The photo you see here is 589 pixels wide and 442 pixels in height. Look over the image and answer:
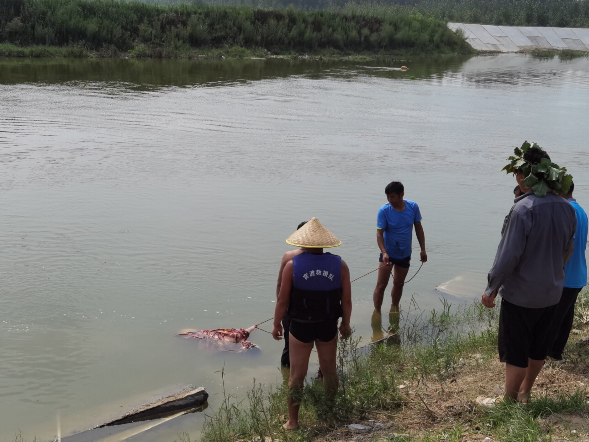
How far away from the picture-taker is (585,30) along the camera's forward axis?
78172 millimetres

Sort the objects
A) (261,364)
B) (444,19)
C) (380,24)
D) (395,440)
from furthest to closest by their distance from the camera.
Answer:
(444,19), (380,24), (261,364), (395,440)

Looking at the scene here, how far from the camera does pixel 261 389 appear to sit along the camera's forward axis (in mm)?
6527

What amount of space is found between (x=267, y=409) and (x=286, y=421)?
33 cm

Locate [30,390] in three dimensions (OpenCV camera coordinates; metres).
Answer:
(-2.48, 1.59, 6.73)

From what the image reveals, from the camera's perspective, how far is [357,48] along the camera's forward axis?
5645 centimetres

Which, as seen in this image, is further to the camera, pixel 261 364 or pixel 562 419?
pixel 261 364

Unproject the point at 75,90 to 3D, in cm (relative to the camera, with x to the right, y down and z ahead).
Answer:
(-846, -501, 2779)

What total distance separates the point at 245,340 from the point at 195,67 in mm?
33952

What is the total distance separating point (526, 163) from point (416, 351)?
289 centimetres

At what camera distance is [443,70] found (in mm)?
47143

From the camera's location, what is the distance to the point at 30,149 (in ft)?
55.8

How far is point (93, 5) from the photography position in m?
47.1

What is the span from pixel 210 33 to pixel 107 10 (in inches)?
273

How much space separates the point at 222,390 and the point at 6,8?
4422 cm

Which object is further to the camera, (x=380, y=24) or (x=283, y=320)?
(x=380, y=24)

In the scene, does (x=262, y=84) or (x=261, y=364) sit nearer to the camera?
(x=261, y=364)

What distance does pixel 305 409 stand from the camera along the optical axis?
606 cm

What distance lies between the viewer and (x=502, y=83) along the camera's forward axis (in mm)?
39216

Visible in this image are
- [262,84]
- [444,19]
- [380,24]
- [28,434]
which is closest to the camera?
[28,434]

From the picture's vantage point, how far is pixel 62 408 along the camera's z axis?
6.48m

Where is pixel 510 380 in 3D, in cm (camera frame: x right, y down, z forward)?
(159, 118, 539)

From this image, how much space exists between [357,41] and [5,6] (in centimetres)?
2574
